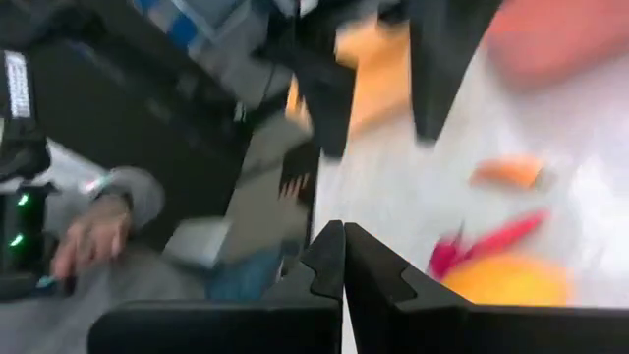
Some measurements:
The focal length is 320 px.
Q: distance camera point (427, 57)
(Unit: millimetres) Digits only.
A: 125
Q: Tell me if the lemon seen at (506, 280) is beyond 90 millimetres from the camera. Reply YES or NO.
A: YES.
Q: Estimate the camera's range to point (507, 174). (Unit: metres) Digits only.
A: 0.271
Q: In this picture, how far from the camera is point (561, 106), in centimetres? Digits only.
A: 28.1
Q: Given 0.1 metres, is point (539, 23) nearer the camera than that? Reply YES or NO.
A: NO.
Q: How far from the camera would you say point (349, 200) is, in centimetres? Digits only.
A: 38.7
